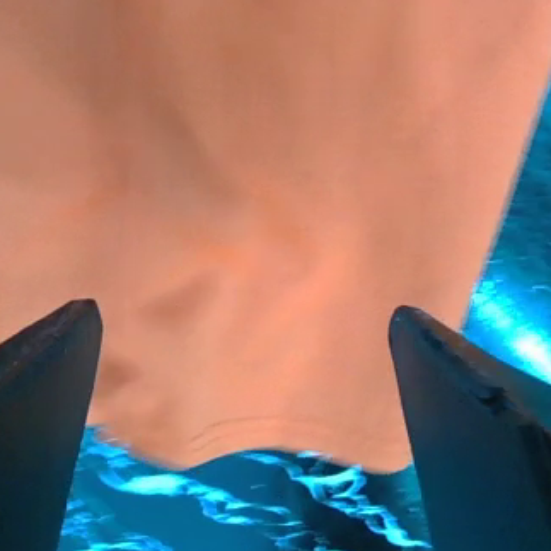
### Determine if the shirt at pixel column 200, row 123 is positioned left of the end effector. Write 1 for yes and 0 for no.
1

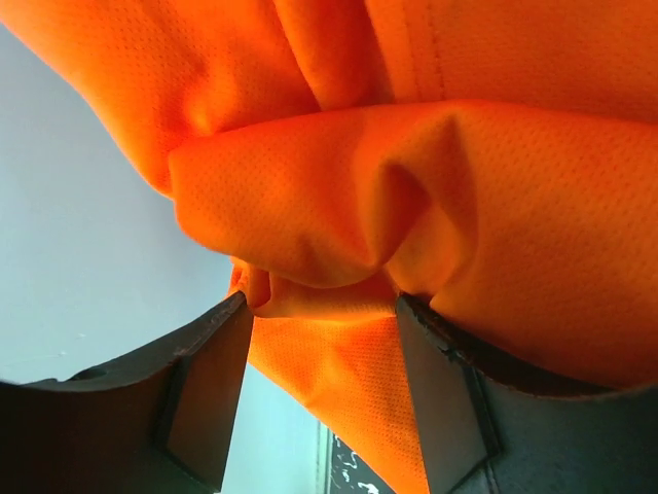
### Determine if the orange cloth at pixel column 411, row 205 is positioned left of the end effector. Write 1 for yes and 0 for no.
0

